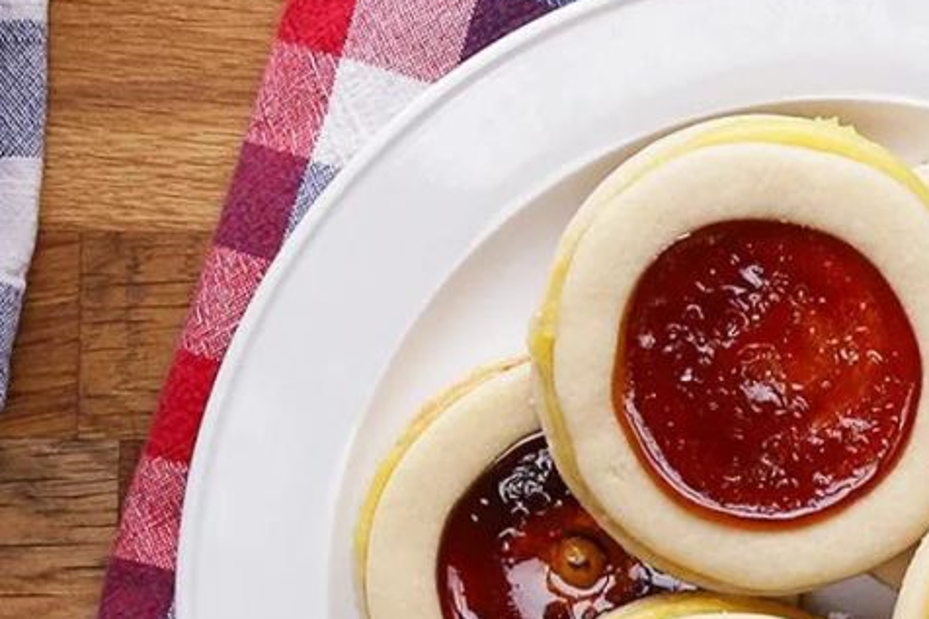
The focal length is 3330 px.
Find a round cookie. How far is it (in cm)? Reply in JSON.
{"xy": [764, 354], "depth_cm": 57.5}
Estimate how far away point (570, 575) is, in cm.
60.3
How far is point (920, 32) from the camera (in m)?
0.600
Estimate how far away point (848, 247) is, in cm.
57.2
